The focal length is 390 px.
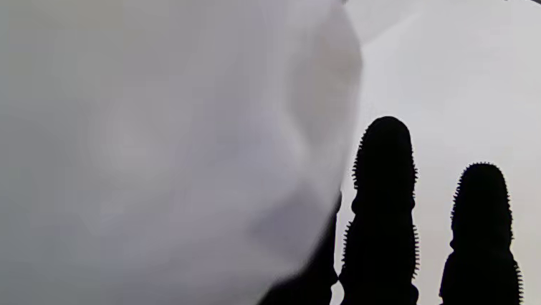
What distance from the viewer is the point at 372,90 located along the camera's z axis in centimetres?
40.5

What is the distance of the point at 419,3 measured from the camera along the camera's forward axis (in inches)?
15.22

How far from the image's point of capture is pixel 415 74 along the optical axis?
38.8 cm

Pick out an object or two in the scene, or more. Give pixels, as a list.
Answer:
- bag [101,129]

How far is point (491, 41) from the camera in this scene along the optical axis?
0.358 m

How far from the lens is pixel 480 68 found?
14.30 inches

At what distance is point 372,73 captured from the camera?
405 millimetres

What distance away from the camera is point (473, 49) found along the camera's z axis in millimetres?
366

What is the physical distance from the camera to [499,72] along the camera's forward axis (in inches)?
14.02
